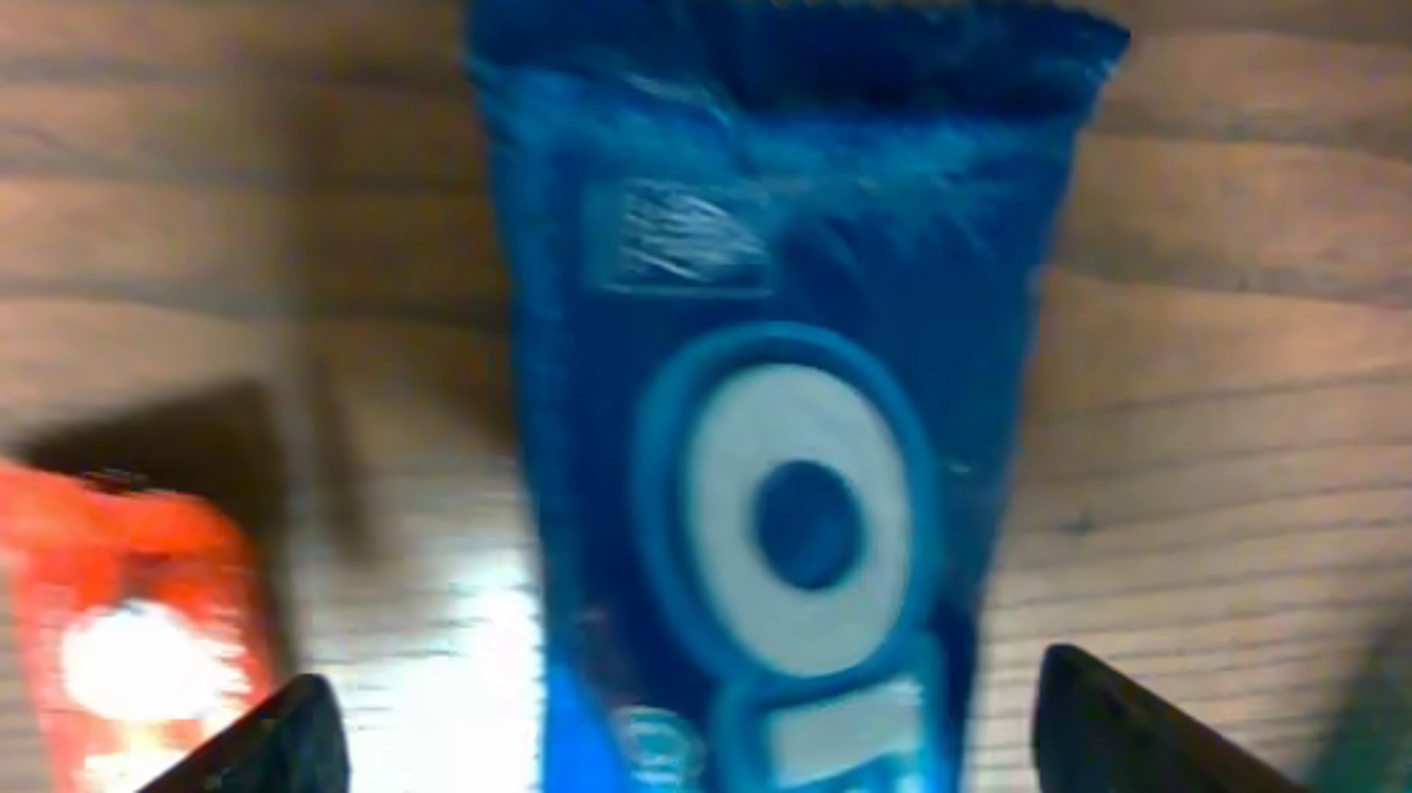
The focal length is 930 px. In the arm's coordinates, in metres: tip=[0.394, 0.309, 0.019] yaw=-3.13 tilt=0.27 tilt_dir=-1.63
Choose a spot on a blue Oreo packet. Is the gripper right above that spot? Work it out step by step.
Blue Oreo packet: at (794, 470)
Where the gripper would land: (666, 746)
Gap right in the picture ≈ 0.011 m
Gap up in the picture ≈ 0.031 m
Picture right, in the arm's axes = (cos(yaw), sin(yaw)) = (cos(-3.13), sin(-3.13)) = (-1.000, -0.012)
Picture up, in the arm's axes = (-sin(yaw), cos(yaw)) = (0.012, -1.000)
Move = gap right · picture right + gap up · picture up = 0.011 · (-1.000, -0.012) + 0.031 · (0.012, -1.000) = (-0.011, -0.031) m
New position = tip + move = (0.394, 0.309) + (-0.011, -0.031) = (0.383, 0.278) m
Distance to move = √((-0.011)² + (-0.031)²) = 0.033 m
Lined up (within 0.02 m)? 0.033 ≥ 0.02, so no
